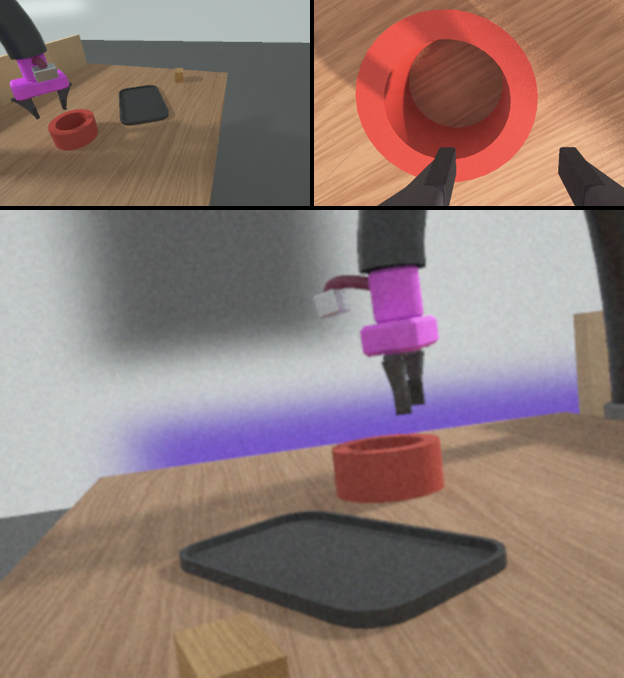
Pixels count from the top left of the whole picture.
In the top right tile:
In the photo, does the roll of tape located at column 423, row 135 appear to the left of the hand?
yep
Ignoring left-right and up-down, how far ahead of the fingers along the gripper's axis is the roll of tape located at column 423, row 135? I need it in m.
0.048
